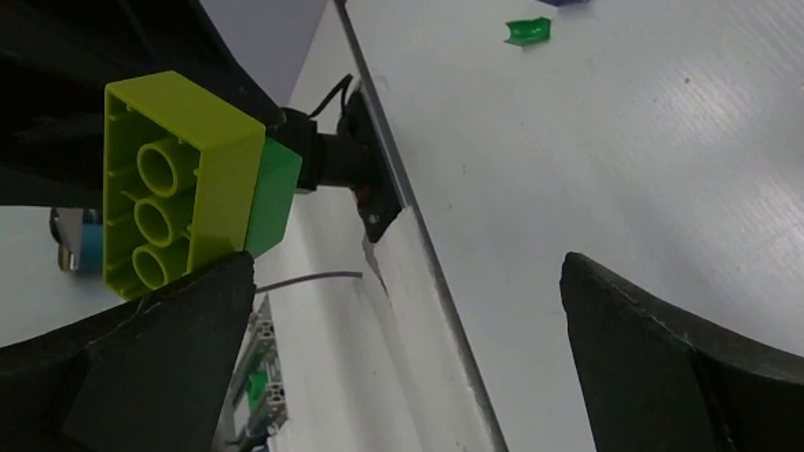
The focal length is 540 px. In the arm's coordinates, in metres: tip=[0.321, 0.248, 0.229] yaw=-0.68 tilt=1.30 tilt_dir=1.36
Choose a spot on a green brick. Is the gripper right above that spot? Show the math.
Green brick: at (183, 153)
Where the gripper would land: (792, 269)
Offset right in the picture: about 0.002 m
Offset up in the picture: about 0.023 m
Picture right, in the arm's axes = (cos(yaw), sin(yaw)) = (cos(-0.68), sin(-0.68)) = (0.778, -0.629)
Picture up, in the arm's axes = (-sin(yaw), cos(yaw)) = (0.629, 0.778)
Move = offset right * picture right + offset up * picture up = 0.002 * (0.778, -0.629) + 0.023 * (0.629, 0.778) = (0.016, 0.017) m
Goal = tip + move = (0.321, 0.248) + (0.016, 0.017) = (0.337, 0.265) m
Length of the move = sqrt(0.016^2 + 0.017^2) = 0.023 m
Lined up (within 0.02 m)? 0.023 >= 0.02, so no
